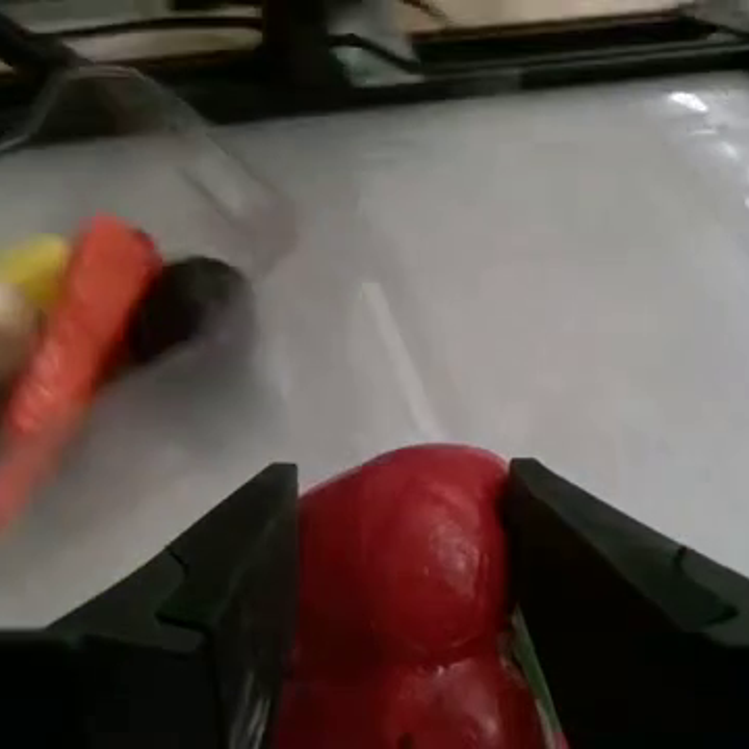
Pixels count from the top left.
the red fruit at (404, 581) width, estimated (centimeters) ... 2.8
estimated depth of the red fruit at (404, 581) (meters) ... 0.087
